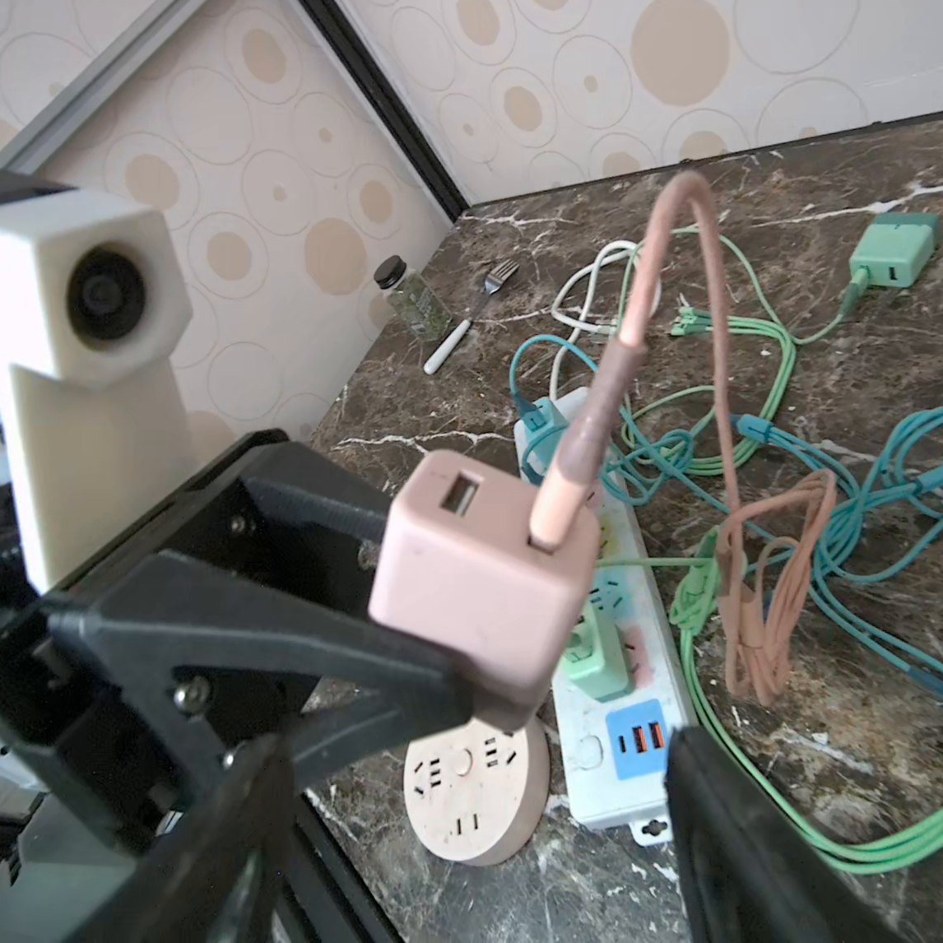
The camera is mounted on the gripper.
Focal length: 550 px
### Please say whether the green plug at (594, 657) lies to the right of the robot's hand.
Yes.

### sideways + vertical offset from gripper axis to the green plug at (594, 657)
Right 6.5 cm, down 14.7 cm.

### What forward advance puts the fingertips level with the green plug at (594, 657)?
15.9 cm.

